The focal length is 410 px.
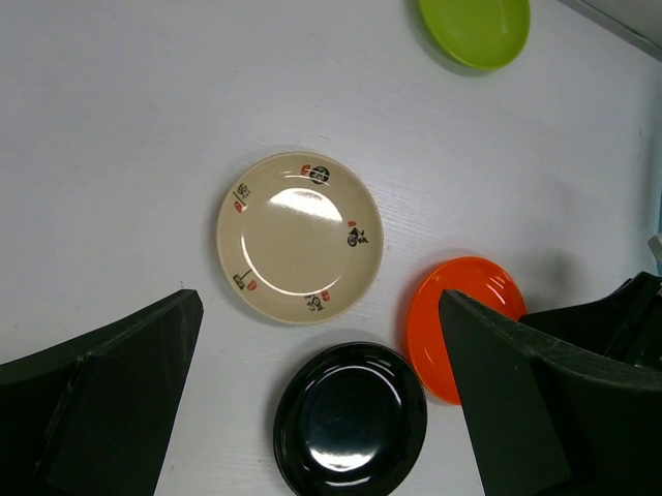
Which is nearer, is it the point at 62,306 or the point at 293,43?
the point at 62,306

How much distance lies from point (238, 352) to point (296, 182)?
157 millimetres

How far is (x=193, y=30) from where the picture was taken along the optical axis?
1.125 ft

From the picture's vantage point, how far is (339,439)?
14.24 inches

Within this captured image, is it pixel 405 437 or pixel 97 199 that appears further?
pixel 405 437

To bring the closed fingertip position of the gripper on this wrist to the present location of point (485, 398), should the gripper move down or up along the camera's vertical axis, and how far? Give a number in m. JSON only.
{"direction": "down", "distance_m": 0.023}

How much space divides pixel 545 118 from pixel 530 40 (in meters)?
0.094

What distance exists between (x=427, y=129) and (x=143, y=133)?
272mm

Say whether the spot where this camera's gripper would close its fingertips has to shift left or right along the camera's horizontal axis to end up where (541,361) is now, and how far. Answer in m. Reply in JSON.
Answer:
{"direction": "right", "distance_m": 0.048}

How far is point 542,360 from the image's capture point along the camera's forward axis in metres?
0.082

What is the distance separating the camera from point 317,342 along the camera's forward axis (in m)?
0.368

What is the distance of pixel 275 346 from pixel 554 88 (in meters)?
0.450

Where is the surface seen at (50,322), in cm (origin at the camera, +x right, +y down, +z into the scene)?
(-21.1, 5.1, 29.7)

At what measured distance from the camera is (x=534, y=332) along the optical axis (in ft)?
0.330

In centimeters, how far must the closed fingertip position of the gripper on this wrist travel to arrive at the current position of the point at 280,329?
21.7

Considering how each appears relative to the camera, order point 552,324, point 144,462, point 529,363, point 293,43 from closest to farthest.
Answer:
point 529,363 → point 144,462 → point 293,43 → point 552,324

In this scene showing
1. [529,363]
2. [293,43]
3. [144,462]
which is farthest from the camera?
[293,43]

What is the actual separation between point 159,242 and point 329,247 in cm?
14.5

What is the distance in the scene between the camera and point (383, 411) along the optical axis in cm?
37.6

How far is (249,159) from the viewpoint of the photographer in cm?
35.5

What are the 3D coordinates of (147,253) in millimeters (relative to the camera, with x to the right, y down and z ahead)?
(-149, 0, 322)

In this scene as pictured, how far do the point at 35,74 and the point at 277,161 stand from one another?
0.191m

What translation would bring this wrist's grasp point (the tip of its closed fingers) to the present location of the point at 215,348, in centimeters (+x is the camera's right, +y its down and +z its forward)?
(-9.3, 6.3, 18.8)

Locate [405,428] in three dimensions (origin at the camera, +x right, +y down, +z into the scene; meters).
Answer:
(0.068, 0.164, 0.379)

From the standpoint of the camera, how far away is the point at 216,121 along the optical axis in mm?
346

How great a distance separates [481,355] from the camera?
0.112 m
